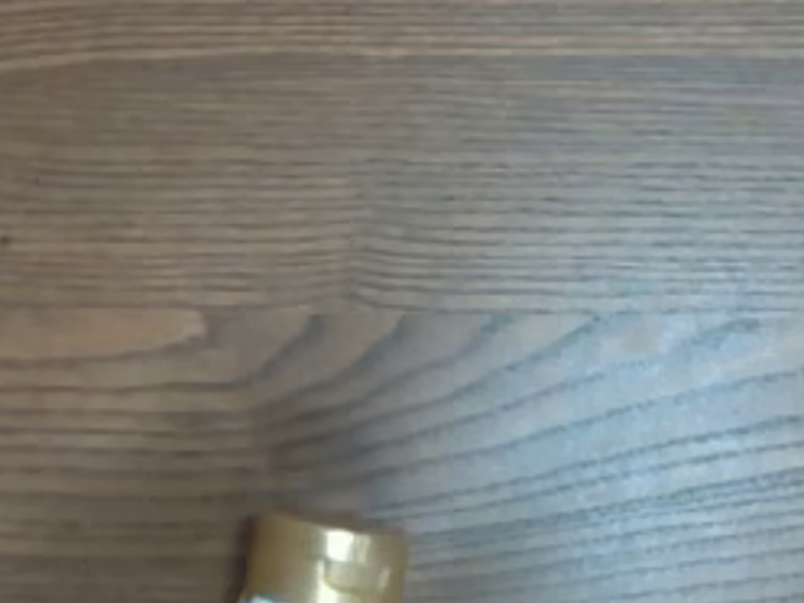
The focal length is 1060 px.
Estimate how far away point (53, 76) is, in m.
0.360
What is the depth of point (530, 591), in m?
0.351
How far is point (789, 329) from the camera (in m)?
0.357
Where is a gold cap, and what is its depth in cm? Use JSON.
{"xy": [329, 562], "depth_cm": 30.3}
